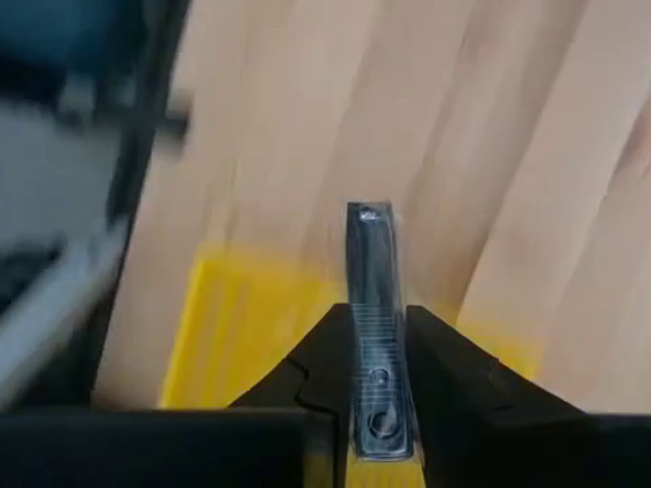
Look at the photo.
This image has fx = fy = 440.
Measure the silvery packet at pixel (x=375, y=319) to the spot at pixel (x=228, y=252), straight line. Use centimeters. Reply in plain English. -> Just about 16.7 centimetres.
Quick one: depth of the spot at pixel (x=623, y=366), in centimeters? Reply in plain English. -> Looks like 21.6 centimetres.
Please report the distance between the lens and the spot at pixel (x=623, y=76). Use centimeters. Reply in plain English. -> I'd say 20.7 centimetres.
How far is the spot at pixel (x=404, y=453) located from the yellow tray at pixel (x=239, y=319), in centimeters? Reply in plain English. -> It comes to 17.5 centimetres.
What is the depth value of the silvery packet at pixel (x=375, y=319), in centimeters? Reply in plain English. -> Somewhere near 10.4 centimetres.
